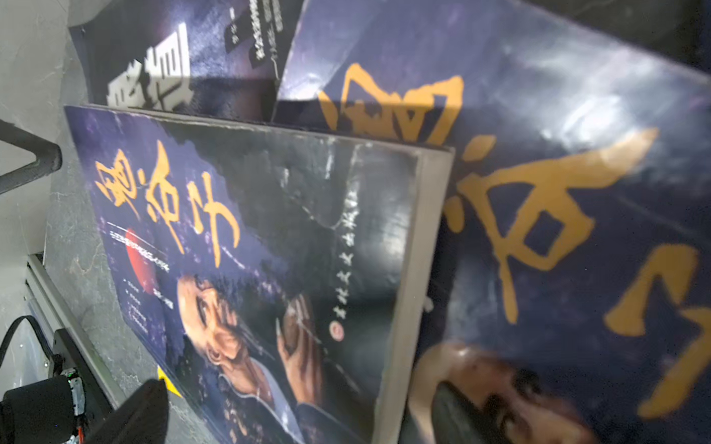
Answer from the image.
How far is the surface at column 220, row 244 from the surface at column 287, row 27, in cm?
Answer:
~9.8 centimetres
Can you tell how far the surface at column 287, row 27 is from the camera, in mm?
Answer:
Looks like 149 millimetres.
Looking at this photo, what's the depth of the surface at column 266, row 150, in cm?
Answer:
10.3 centimetres or so.
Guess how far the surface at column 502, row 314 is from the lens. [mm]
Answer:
Depth: 99 millimetres.
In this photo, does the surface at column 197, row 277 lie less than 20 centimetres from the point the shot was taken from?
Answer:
yes
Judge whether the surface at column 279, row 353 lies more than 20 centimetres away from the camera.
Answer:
no
